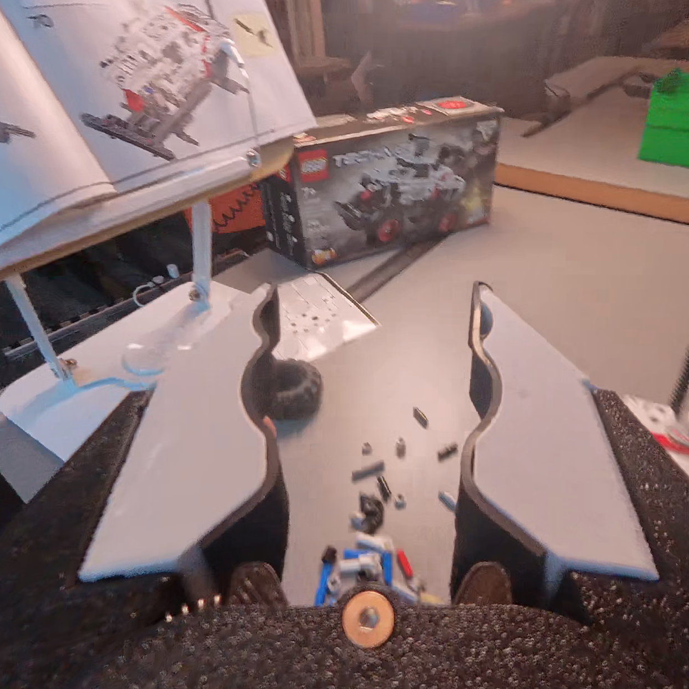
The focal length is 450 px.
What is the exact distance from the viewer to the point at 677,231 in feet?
1.76

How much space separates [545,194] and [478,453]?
68.6cm

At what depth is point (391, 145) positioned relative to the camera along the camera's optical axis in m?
0.48

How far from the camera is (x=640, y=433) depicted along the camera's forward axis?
0.258ft

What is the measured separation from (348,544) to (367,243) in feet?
1.17

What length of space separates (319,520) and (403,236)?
0.37 m

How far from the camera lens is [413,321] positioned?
44.3 cm

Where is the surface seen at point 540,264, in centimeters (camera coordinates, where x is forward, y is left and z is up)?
(50.5, -23.2, 9.5)

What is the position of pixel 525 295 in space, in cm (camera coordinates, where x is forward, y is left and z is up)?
(45.9, -19.4, 5.2)

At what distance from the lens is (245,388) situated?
95 mm

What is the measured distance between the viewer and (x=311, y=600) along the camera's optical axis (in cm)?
25.5

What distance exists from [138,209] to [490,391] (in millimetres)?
277

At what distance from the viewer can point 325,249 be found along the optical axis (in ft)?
1.70

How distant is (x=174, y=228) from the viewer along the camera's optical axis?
2281 mm

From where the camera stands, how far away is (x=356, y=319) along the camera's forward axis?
447 mm

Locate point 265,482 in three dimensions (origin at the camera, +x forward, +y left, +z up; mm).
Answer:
(74, 12, -22)

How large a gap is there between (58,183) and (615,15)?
9.082ft

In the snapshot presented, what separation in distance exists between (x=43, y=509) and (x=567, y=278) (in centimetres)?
51.0
